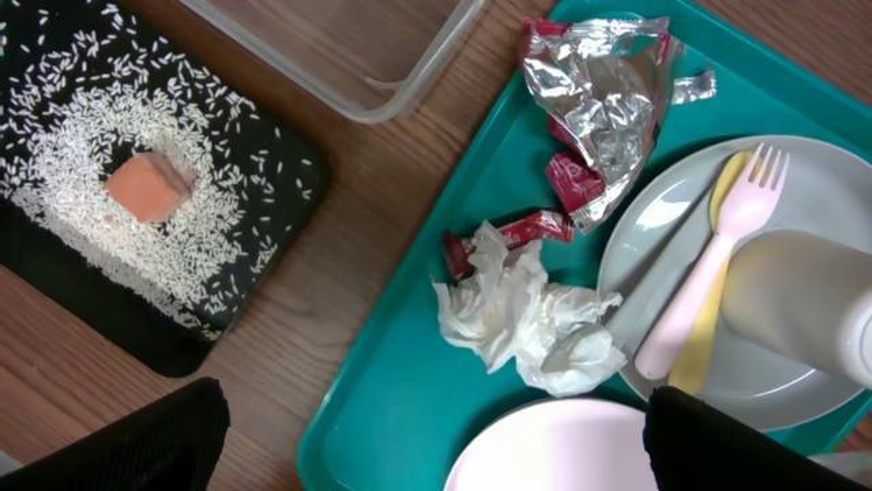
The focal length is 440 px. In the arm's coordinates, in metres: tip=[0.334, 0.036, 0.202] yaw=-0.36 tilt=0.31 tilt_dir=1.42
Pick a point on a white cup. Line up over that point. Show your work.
White cup: pixel (818, 300)
Spot straight below the gripper: (455, 255)
Offset right in the picture ≈ 0.181 m
Offset up in the picture ≈ -0.011 m
Picture right, in the arm's axes = (cos(yaw), sin(yaw)) = (cos(-0.36), sin(-0.36)) = (0.936, -0.352)
Picture up, in the arm's axes = (-sin(yaw), cos(yaw)) = (0.352, 0.936)
Move = offset right × picture right + offset up × picture up = 0.181 × (0.936, -0.352) + (-0.011) × (0.352, 0.936) = (0.166, -0.074) m
Goal = tip + move = (0.334, 0.036) + (0.166, -0.074) = (0.500, -0.038) m
Length of the move = √(0.166² + (-0.074)²) = 0.182 m
Lined up to begin with (within 0.02 m)? 0.182 ≥ 0.02, so no
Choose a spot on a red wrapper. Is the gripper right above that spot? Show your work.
Red wrapper: pixel (511, 236)
Spot straight below the gripper: (455, 255)
Offset right in the picture ≈ 0.035 m
Offset up in the picture ≈ 0.012 m
Picture right, in the arm's axes = (cos(yaw), sin(yaw)) = (cos(-0.36), sin(-0.36)) = (0.936, -0.352)
Picture up, in the arm's axes = (-sin(yaw), cos(yaw)) = (0.352, 0.936)
Move = offset right × picture right + offset up × picture up = 0.035 × (0.936, -0.352) + 0.012 × (0.352, 0.936) = (0.037, -0.001) m
Goal = tip + move = (0.334, 0.036) + (0.037, -0.001) = (0.371, 0.035) m
Length of the move = √(0.037² + (-0.001)²) = 0.037 m
Lined up (within 0.02 m)? 0.037 ≥ 0.02, so no
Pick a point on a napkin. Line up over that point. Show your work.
Napkin: pixel (525, 314)
Spot straight below the gripper: (455, 255)
Offset right in the picture ≈ 0.040 m
Offset up in the picture ≈ -0.028 m
Picture right, in the arm's axes = (cos(yaw), sin(yaw)) = (cos(-0.36), sin(-0.36)) = (0.936, -0.352)
Picture up, in the arm's axes = (-sin(yaw), cos(yaw)) = (0.352, 0.936)
Move = offset right × picture right + offset up × picture up = 0.040 × (0.936, -0.352) + (-0.028) × (0.352, 0.936) = (0.028, -0.040) m
Goal = tip + move = (0.334, 0.036) + (0.028, -0.040) = (0.362, -0.004) m
Length of the move = √(0.028² + (-0.040)²) = 0.049 m
Lined up to begin with (within 0.02 m)? 0.049 ≥ 0.02, so no
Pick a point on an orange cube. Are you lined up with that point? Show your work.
Orange cube: pixel (147, 184)
Spot straight below the gripper: (455, 255)
Offset right in the picture ≈ -0.197 m
Offset up in the picture ≈ 0.042 m
Picture right, in the arm's axes = (cos(yaw), sin(yaw)) = (cos(-0.36), sin(-0.36)) = (0.936, -0.352)
Picture up, in the arm's axes = (-sin(yaw), cos(yaw)) = (0.352, 0.936)
Move = offset right × picture right + offset up × picture up = -0.197 × (0.936, -0.352) + 0.042 × (0.352, 0.936) = (-0.170, 0.109) m
Goal = tip + move = (0.334, 0.036) + (-0.170, 0.109) = (0.164, 0.145) m
Length of the move = √((-0.170)² + 0.109²) = 0.202 m
Lined up (within 0.02 m)? 0.202 ≥ 0.02, so no
